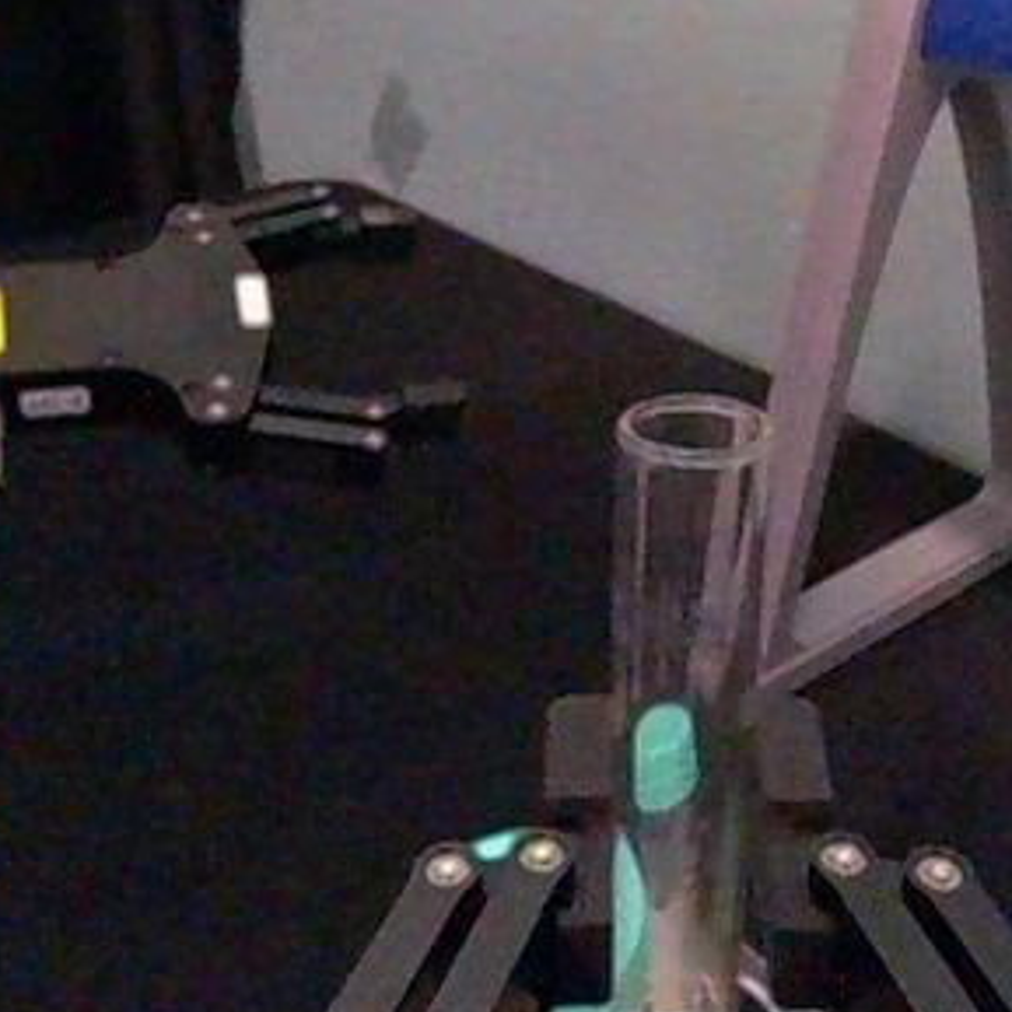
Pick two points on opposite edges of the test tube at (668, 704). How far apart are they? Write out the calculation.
True span: about 1.4 cm
Edge pixels: (615, 703), (752, 708)
Span in pixels = sqrt((752 - 615)^2 + (708 - 703)^2) = 137 px
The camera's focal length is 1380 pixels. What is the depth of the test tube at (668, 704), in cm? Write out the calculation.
Depth = focal length * true span / span in pixels = 1380 * 1.4 / 137 = 14.1 cm
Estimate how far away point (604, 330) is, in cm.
69.9
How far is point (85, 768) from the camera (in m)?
0.415
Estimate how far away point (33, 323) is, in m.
0.378
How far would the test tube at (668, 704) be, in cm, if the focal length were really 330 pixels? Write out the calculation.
Depth = focal length * true span / span in pixels = 330 * 1.4 / 137 = 3.4 cm
